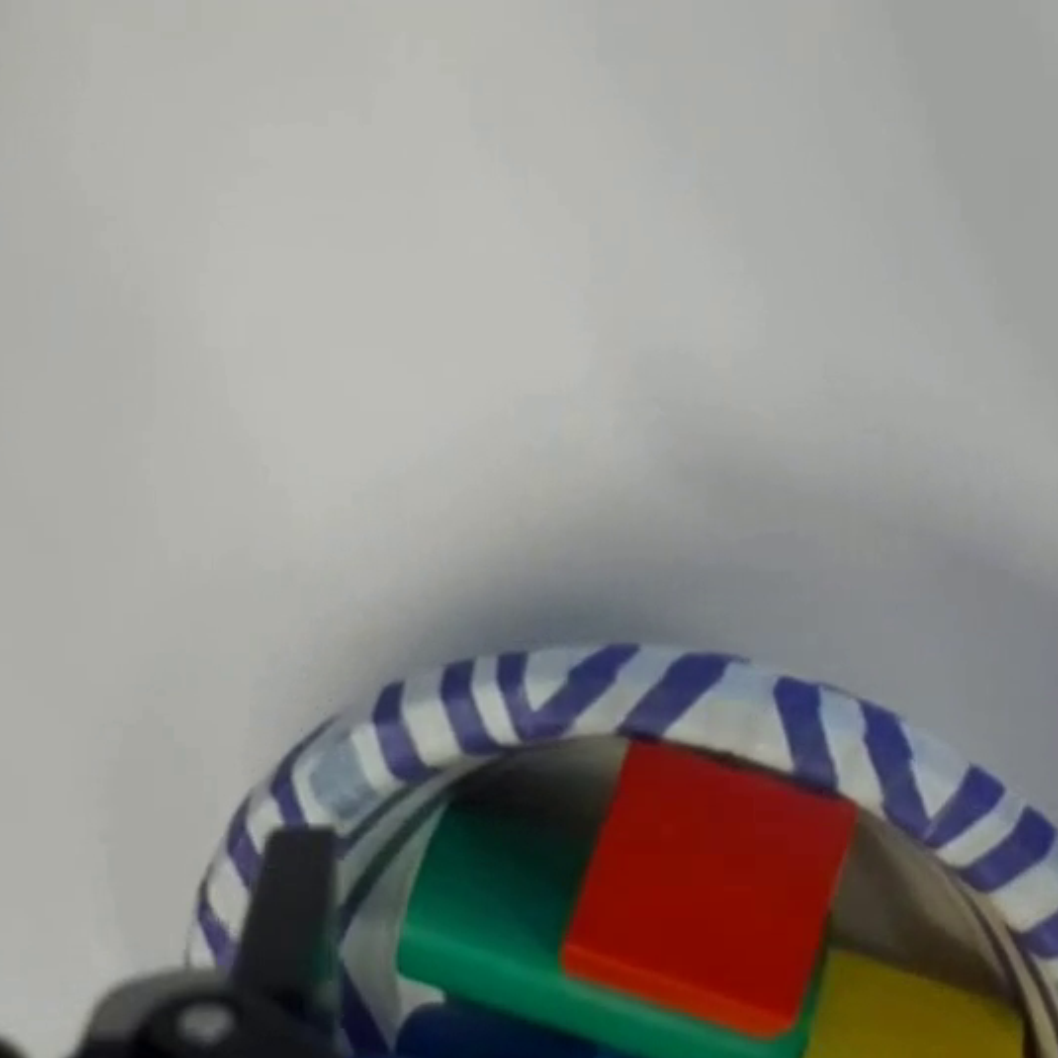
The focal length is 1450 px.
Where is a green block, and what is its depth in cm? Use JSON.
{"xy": [495, 886], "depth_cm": 21.7}
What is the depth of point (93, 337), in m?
0.230
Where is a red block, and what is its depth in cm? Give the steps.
Location: (706, 892)
Edges: (594, 851), (824, 926)
Apparent size = sqrt((824 - 594)^2 + (926 - 851)^2) = 242 px
Physical size ≈ 3.1 cm
Distance = focal length * physical size / apparent size = 1450 * 3.1 / 242 = 18.6 cm
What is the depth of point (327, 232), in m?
0.212
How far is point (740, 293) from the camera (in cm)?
19.8
